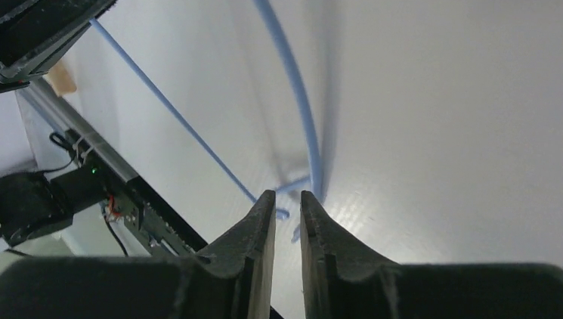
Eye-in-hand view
quick check: pixel column 75, row 4 or pixel column 177, row 122 closer to cam?
pixel column 75, row 4

does pixel column 276, row 36 sit closer to the lens than pixel column 89, row 162 does
Return a boolean.
true

Please compare pixel column 8, row 97 and pixel column 530, row 19 and say which is nearer to the camera.
Pixel column 530, row 19, I think.

